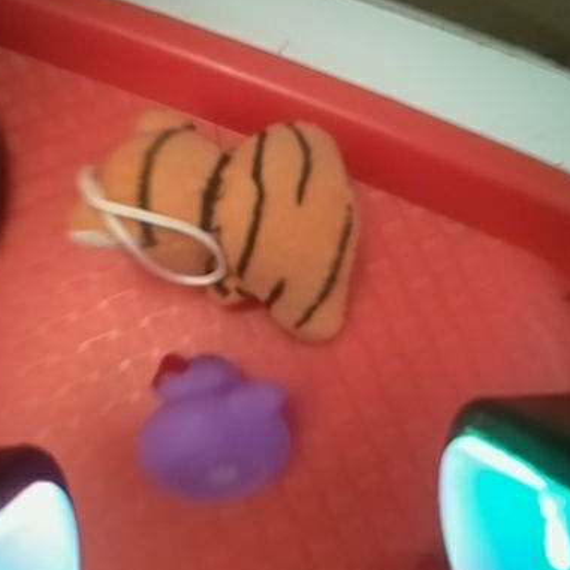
Moving the red tray at (506, 279) horizontally to reach the orange striped plush toy at (267, 207): right or left?
Answer:
left
Is the orange striped plush toy at (267, 207) narrow enough to fit between fingers that open to 3 inches? Return a boolean.
Answer:
true
